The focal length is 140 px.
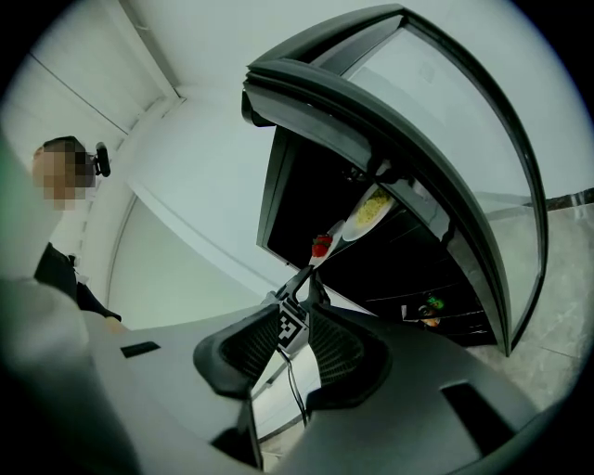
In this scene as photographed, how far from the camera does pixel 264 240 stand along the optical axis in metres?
0.38

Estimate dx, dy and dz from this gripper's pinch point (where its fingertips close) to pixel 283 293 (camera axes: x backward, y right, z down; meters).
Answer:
(-0.179, -0.019, 0.071)

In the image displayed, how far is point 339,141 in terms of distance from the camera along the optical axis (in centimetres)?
7.8

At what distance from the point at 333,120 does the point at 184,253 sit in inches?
48.93

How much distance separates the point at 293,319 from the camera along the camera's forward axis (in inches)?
8.13

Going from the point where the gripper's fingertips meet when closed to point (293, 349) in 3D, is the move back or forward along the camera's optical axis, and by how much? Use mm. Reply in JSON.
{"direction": "forward", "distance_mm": 77}

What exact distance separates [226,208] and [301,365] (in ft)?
3.95

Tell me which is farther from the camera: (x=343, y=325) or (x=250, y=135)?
(x=250, y=135)

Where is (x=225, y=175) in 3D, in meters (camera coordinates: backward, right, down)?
(-0.833, -0.470, -0.396)

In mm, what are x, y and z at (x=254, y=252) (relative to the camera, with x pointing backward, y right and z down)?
(-816, -246, 104)

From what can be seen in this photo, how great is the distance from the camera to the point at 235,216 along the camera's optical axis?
0.82m

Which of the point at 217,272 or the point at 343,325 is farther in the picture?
the point at 217,272

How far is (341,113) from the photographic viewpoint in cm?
5.6

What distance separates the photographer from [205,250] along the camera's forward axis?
0.81 metres

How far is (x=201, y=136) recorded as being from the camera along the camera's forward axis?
837 millimetres

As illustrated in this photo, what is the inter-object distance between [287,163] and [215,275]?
3.307 ft

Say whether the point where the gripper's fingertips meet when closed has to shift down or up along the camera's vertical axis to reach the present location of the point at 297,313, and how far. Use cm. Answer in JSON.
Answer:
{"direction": "down", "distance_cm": 8.0}

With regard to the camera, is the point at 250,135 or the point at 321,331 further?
the point at 250,135

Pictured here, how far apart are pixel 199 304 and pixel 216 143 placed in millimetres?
1225

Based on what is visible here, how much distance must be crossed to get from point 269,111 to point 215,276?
107.3cm

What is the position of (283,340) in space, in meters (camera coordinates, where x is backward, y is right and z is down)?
(-0.189, -0.019, 0.164)

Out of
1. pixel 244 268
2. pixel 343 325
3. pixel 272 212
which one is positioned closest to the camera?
pixel 343 325

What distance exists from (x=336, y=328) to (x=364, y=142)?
0.11m

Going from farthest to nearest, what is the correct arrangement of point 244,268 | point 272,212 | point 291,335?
point 244,268
point 272,212
point 291,335

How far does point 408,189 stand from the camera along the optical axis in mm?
80

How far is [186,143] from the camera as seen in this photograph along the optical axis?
32.80 inches

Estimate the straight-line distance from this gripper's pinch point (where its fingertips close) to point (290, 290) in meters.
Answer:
0.19
